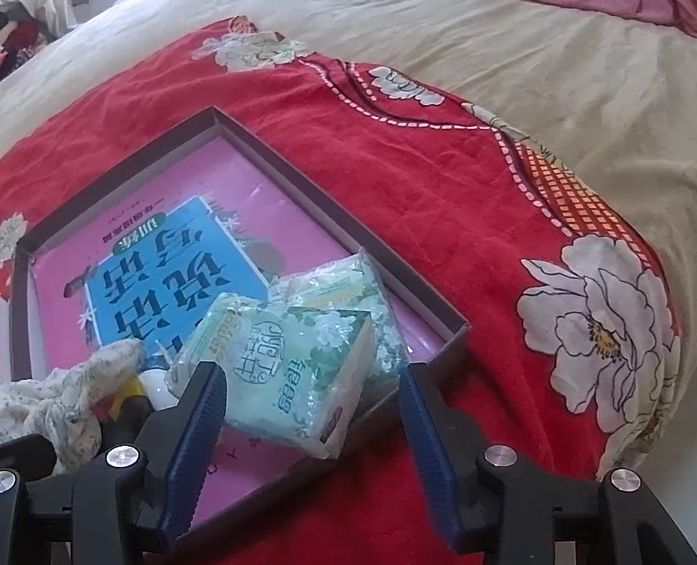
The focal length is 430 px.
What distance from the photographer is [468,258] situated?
21.3cm

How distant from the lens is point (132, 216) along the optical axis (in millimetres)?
323

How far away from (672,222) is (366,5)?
513 millimetres

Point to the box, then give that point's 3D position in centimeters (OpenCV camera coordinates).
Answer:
(322, 201), at (-1.5, -4.6, 24.6)

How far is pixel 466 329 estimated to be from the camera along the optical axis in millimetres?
170

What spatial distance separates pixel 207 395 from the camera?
101 mm

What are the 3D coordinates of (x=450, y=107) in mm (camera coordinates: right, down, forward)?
(78, -130, 300)

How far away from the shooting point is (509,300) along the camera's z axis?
0.198 metres

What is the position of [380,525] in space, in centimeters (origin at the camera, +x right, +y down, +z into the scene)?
(1.5, 10.1, 16.0)

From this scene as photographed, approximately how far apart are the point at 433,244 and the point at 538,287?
59 mm

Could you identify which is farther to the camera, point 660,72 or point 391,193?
point 660,72

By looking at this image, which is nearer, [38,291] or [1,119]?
[38,291]

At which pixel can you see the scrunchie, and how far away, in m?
[66,402], 0.152 m

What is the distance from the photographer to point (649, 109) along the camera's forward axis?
0.852 ft

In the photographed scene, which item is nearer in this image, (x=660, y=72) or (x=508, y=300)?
(x=508, y=300)

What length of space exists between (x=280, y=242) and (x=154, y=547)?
0.217 metres

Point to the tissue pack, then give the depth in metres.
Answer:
(287, 377), 0.146 metres

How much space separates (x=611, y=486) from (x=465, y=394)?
121 millimetres

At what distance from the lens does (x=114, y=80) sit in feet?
1.804

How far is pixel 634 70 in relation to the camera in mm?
300
